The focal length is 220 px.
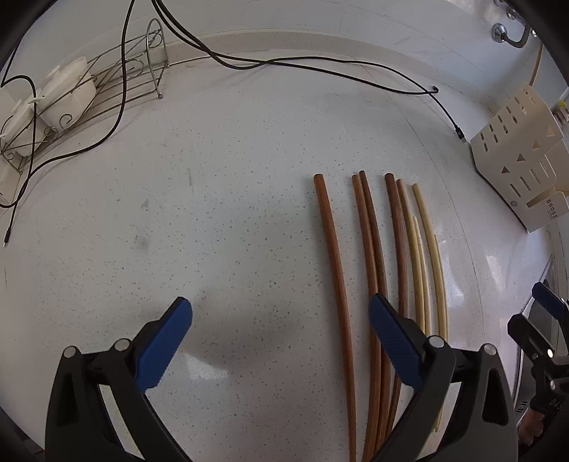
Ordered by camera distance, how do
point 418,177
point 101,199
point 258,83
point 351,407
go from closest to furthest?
point 351,407, point 101,199, point 418,177, point 258,83

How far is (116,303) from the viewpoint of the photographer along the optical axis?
0.408 feet

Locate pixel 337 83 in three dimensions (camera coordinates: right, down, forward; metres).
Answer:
(0.072, -0.200, 0.223)

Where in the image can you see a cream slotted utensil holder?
[526,156]

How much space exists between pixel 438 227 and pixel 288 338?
0.169 meters

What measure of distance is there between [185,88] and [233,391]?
0.304 m

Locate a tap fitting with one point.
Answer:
(504, 34)

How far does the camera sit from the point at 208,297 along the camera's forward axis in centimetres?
13.5

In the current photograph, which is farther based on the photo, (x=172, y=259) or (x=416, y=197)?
(x=416, y=197)

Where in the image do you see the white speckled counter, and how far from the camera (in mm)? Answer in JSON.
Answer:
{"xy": [231, 213], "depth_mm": 155}

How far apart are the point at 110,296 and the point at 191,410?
10.4cm

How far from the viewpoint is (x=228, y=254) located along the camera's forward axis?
145mm

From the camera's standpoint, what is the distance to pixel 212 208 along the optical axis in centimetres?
15.5

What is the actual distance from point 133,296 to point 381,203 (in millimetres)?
210

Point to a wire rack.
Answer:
(106, 92)

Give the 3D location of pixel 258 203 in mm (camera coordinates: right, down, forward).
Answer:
(-17, -26, 159)

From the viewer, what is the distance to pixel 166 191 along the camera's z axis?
0.155 m

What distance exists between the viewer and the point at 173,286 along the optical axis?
13.4cm

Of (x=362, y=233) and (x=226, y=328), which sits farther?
(x=362, y=233)

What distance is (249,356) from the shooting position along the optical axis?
0.126m

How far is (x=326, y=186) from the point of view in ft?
0.557
